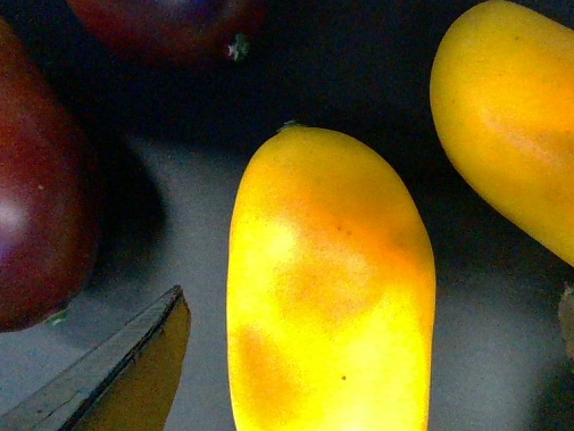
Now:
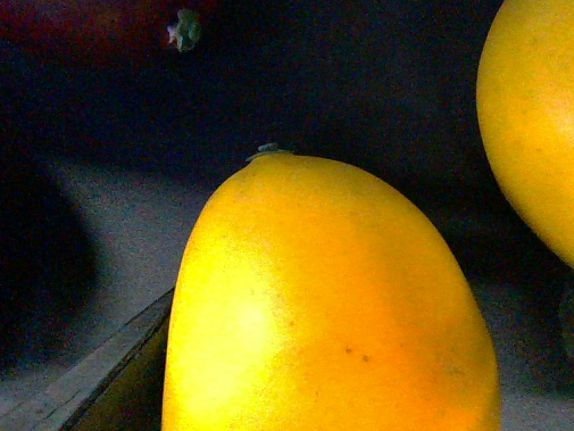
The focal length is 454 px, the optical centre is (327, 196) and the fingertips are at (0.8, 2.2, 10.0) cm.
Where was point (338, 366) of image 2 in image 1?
[333, 236]
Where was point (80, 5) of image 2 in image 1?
[172, 32]
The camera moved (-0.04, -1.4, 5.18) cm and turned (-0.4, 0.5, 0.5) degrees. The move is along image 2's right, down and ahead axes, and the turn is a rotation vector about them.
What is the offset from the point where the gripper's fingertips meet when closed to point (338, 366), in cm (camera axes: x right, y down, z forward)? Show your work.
In image 1: (333, 236)
Lens distortion: small
Corrected for the turn = (333, 236) rotated by (0.4, -0.5, -0.5) degrees = (329, 233)
Disparity in y = 233 - 366 = -133 px
Pixels from centre = 233 - 196 = 37 px
Depth = (focal length * move down - pixels from centre * move ahead) / disparity = (454 * (-1.4) - 37 * 5.18) / (-133) = (-635.6 - 191.66) / (-133) = -827.26 / (-133) = 6.2 cm
Right of the camera = (x - centre x) * depth / focal length = (338 - 327) * 6.2 / 454 = 0.2 cm
Down from the camera = (y - centre y) * depth / focal length = (366 - 196) * 6.2 / 454 = 2.3 cm
Offset = (right, down, depth) - fingertips = (0.2, 2.3, 6.2) - (0.8, 2.2, 10.0) = (-0.6, 0.1, -3.8) cm
Would the fingertips close on that exact spot? no
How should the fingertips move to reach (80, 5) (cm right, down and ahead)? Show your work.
In image 1: (172, 32)
Lens distortion: small
Corrected for the turn = (172, 32) rotated by (0.4, -0.5, -0.5) degrees = (166, 29)
Disparity in x = 166 - 80 = 86 px
Pixels from centre = 166 - 327 = -161 px
Depth = (focal length * move right - pixels from centre * move ahead) / disparity = (454 * (-0.04) - (-161) * 5.18) / 86 = (-18.16 - (-833.98)) / 86 = 815.82 / 86 = 9.5 cm
Right of the camera = (x - centre x) * depth / focal length = (80 - 327) * 9.5 / 454 = -5.2 cm
Down from the camera = (y - centre y) * depth / focal length = (5 - 196) * 9.5 / 454 = -4.0 cm
Offset = (right, down, depth) - fingertips = (-5.2, -4.0, 9.5) - (0.8, 2.2, 10.0) = (-6.0, -6.2, -0.5) cm
Would the fingertips close on that exact spot? no
